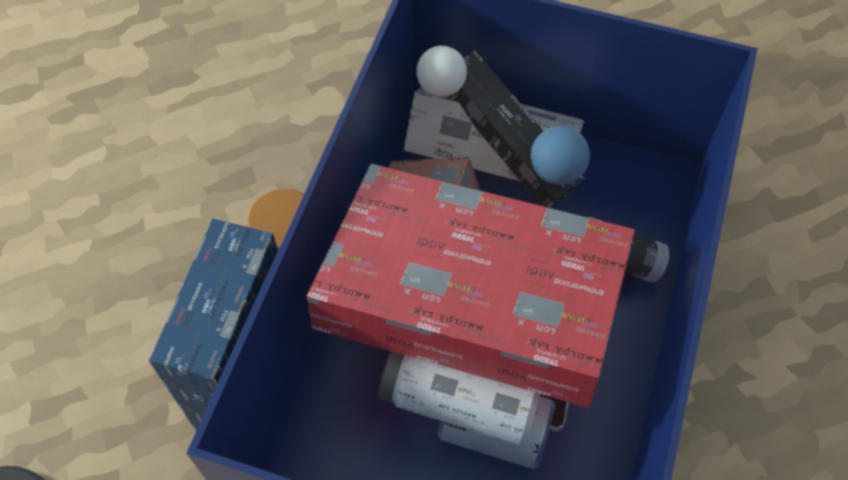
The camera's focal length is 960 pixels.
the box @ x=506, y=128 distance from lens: 111 centimeters
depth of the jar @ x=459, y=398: 93 centimeters
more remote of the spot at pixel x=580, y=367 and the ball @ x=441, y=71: The ball @ x=441, y=71
